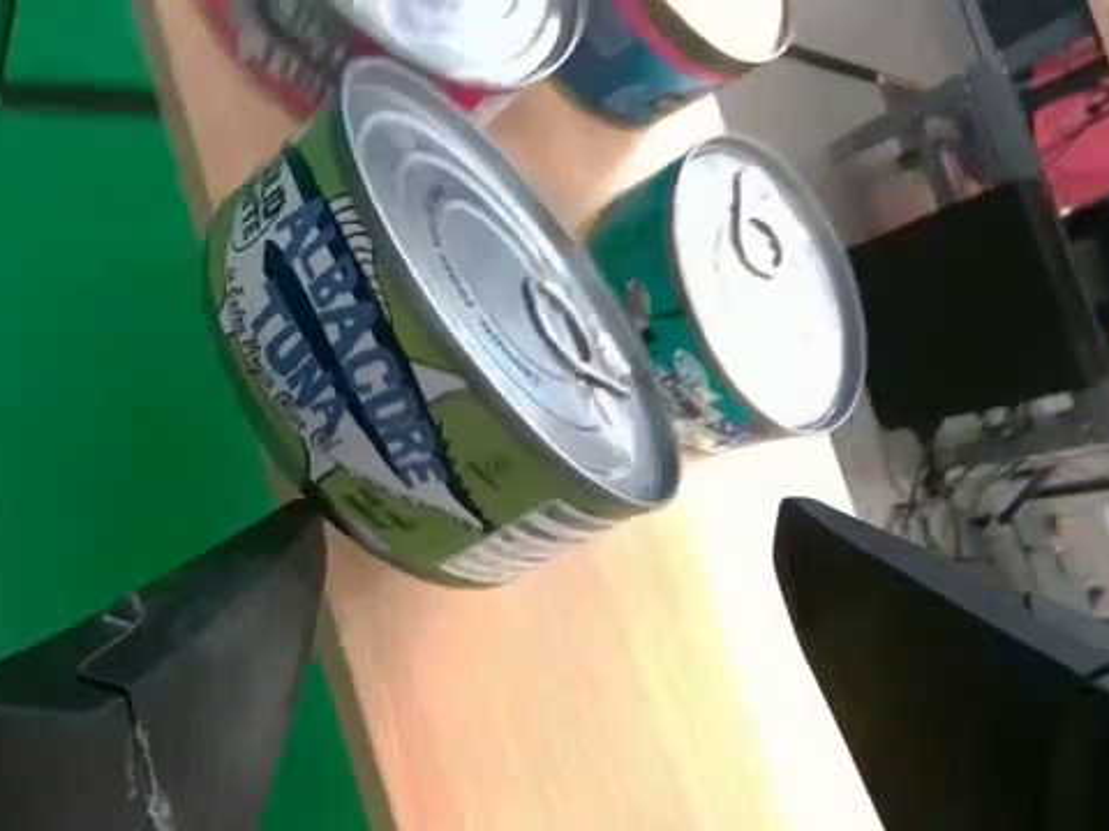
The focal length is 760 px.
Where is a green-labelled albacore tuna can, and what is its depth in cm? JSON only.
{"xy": [447, 379], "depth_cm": 9.5}
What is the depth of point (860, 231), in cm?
260.7
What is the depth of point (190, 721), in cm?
6.7
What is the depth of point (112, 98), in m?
0.289
